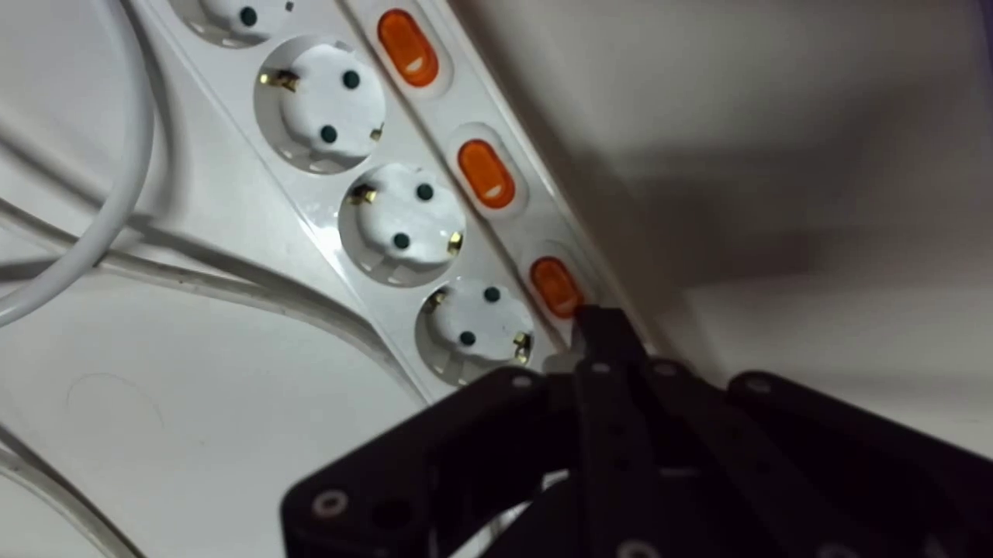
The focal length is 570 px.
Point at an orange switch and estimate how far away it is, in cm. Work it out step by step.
Position in the image: (557, 286)
Endpoints: (540, 297), (572, 276)
Size in the image = sqrt((572 - 540)**2 + (297 - 276)**2) = 38 px
Real size ~ 1.2 cm
Depth = focal length * real size / size in the image = 570 * 1.2 / 38 = 18.0 cm
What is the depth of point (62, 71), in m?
0.206
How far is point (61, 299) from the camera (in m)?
0.233
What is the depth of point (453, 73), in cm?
16.4
